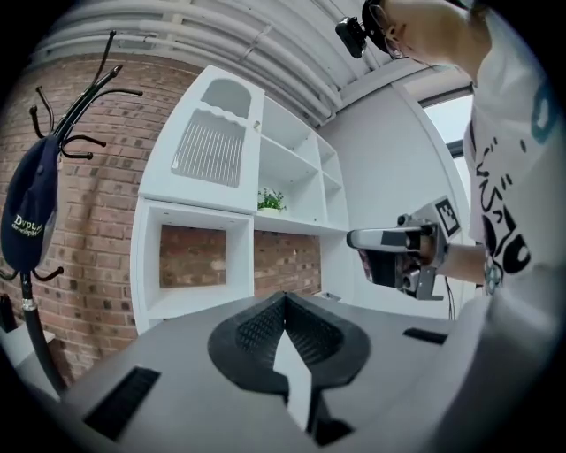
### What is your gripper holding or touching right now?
Your gripper doesn't appear to be holding or touching any object.

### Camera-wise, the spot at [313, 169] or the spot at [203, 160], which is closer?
That's the spot at [203, 160].

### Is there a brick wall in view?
Yes, there is.

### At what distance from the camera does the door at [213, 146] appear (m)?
Depth: 0.327 meters.

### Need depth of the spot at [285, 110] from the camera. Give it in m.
Approximately 0.613 meters.

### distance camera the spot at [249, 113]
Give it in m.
The spot at [249, 113] sits about 0.420 meters away.

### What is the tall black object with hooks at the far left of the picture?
A coat rack.

